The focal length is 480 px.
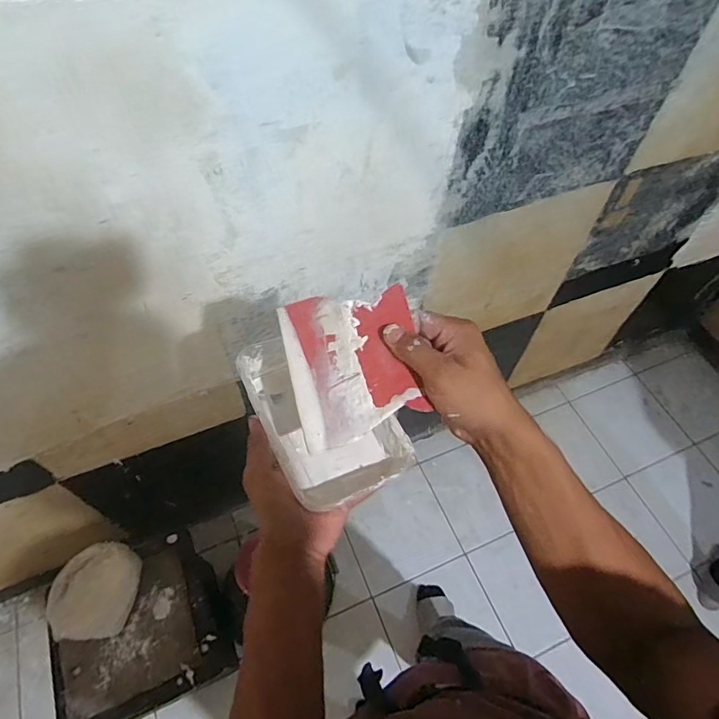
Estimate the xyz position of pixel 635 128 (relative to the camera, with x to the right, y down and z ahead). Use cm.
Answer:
(47.3, -39.5, 82.7)

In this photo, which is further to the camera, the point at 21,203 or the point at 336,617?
the point at 336,617

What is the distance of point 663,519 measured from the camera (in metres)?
1.52

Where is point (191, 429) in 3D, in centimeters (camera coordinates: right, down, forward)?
(-34.6, 14.4, 99.3)

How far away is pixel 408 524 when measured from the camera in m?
1.45

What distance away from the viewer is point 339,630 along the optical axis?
125.0cm

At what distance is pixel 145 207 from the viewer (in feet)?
1.90

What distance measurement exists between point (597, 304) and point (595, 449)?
1.840ft

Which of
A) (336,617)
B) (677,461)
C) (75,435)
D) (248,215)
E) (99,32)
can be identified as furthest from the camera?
(677,461)

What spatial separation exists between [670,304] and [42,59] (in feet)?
6.47

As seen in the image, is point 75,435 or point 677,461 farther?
point 677,461

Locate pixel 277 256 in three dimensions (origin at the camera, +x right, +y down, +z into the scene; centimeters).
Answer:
(-12.4, -15.7, 73.5)

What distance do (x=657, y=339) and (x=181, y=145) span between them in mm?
1845

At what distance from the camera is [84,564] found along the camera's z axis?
966 millimetres

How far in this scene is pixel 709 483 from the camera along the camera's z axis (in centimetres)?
156.8

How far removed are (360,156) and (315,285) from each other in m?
0.24

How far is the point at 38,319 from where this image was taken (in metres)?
0.65

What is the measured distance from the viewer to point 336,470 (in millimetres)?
459

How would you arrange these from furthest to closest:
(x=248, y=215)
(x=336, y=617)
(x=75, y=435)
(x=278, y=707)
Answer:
1. (x=336, y=617)
2. (x=75, y=435)
3. (x=248, y=215)
4. (x=278, y=707)

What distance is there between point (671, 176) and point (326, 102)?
0.80 metres

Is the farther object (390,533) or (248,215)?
(390,533)

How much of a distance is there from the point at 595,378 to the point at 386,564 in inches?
38.71

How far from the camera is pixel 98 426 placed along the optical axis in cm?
86.9
